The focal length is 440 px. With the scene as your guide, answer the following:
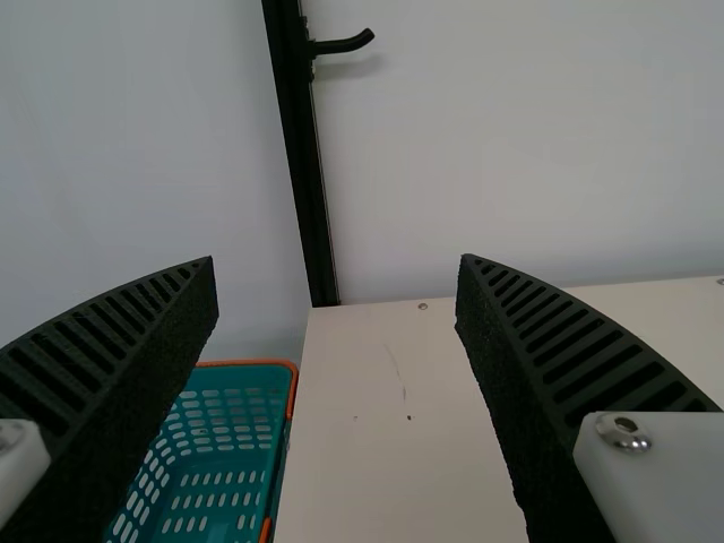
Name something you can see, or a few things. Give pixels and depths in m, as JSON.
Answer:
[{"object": "slotted teal basket", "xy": [250, 367], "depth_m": 0.644}]

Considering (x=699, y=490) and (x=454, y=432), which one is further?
(x=454, y=432)

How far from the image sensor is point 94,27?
52.6 cm

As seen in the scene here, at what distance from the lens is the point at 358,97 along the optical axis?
571 mm

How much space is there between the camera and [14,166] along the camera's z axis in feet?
1.99

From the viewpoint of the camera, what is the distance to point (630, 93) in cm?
57.1

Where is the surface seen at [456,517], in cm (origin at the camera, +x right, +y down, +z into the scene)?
(8.2, 22.0, 38.1)

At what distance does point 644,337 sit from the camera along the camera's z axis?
1.809ft

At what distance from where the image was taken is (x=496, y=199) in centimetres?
64.1

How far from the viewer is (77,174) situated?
613 millimetres

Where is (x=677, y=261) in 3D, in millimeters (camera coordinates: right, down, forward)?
(500, -4, 694)

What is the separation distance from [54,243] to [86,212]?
0.08 m

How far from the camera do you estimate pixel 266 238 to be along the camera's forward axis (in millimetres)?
665

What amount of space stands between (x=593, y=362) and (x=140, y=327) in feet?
0.32

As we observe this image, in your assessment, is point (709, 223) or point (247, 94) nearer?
point (247, 94)

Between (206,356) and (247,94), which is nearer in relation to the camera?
(247,94)

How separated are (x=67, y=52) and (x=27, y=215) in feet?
0.82

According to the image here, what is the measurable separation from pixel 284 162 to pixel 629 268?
0.56 metres
